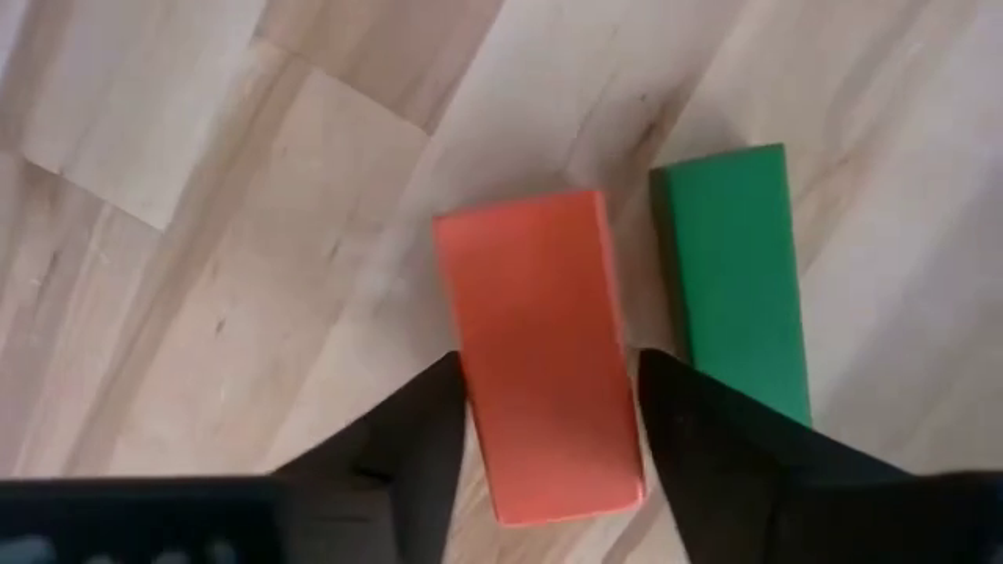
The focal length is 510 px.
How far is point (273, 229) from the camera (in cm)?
11.7
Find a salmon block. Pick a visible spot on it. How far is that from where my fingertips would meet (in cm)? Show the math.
Where the fingertips would meet: pixel (557, 370), depth ≈ 10.9 cm
Salmon block: pixel (541, 368), depth ≈ 9.0 cm
Forward = object depth − fingertip depth = 9.0 − 10.9 = -1.9 cm
Right of the fingertips ≈ -0.5 cm
Down from the fingertips ≈ -0.4 cm
Straight-line distance = √(forward² + right² + down²) = √((-1.9)² + (-0.5)² + (-0.4)²) = 2.0 cm
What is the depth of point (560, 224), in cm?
8.5
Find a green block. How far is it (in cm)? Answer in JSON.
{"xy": [729, 273], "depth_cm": 10.3}
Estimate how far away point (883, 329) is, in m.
0.120
